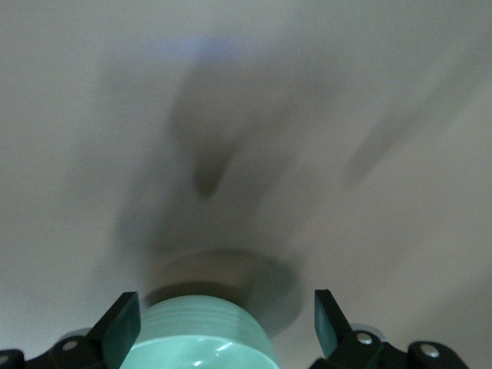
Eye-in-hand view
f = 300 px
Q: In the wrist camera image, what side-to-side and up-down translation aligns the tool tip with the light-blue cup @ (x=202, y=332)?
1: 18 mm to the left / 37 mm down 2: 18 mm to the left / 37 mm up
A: 1
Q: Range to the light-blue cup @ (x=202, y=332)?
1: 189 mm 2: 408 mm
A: 1
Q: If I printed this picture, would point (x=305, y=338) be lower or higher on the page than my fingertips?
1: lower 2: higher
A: 1
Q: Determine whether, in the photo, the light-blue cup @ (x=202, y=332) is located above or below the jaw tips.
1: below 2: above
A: 1
